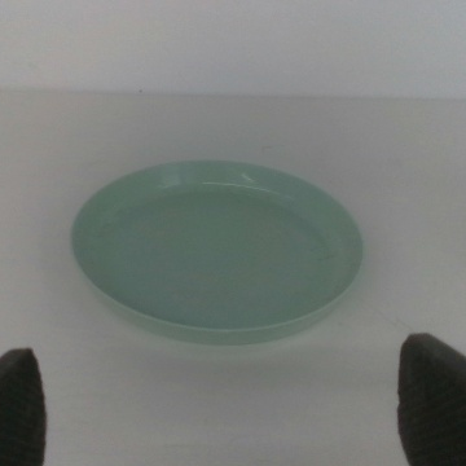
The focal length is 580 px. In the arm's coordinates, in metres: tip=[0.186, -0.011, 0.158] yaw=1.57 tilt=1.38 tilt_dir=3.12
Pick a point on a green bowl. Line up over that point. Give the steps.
Green bowl: at (219, 250)
Where the gripper would land: below the image
Offset right in the image ~ 0.014 m
Offset up in the image ~ 0.230 m
Image right, in the arm's axes = (cos(yaw), sin(yaw)) = (cos(1.57), sin(1.57)) = (0.001, 1.000)
Image up, in the arm's axes = (-sin(yaw), cos(yaw)) = (-1.000, 0.001)
Move = offset right * image right + offset up * image up = 0.014 * (0.001, 1.000) + 0.230 * (-1.000, 0.001) = (-0.230, 0.014) m
Goal = tip + move = (0.186, -0.011) + (-0.230, 0.014) = (-0.044, 0.003) m
Distance to move = sqrt((-0.230)**2 + 0.014**2) = 0.230 m
Lined up already (within 0.02 m)? 0.230 >= 0.02, so no
